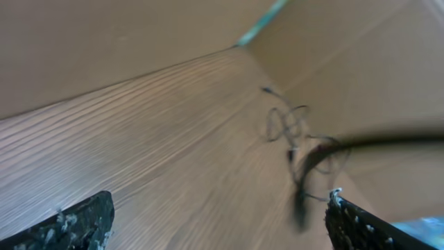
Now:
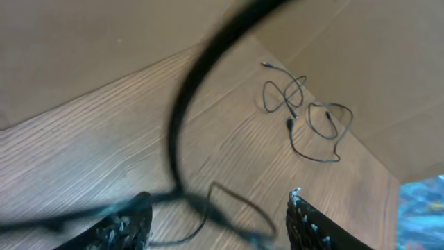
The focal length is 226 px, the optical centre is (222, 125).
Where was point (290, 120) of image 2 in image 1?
[291, 151]
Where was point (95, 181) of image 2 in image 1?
hidden
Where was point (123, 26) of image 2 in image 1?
[131, 21]
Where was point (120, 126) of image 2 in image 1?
[106, 147]
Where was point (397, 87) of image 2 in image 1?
[394, 127]
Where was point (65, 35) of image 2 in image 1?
[54, 15]
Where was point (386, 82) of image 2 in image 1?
[384, 121]
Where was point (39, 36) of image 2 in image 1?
[13, 9]
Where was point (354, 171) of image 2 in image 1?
hidden
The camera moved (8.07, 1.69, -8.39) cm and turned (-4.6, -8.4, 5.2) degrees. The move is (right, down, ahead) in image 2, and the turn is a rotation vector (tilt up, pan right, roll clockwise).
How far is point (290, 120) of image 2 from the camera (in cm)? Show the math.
Match in image 1: (291, 151)
Lens distortion: small
Without the rotation = (291, 151) rotated by (4.6, 8.4, -5.2) degrees = (330, 125)
Parallax in x = 330 - 290 = 40 px
Pixels from centre = 330 - 222 = 108 px
Depth = (focal length * move right - pixels from centre * move ahead) / parallax = (226 * 8.07 - 108 * (-8.39)) / 40 = (1823.82 - (-906.12)) / 40 = 2729.94 / 40 = 68.2 cm
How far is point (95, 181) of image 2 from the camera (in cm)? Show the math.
Match in image 1: hidden, so can't triangulate
Estimated depth ~ 37.5 cm
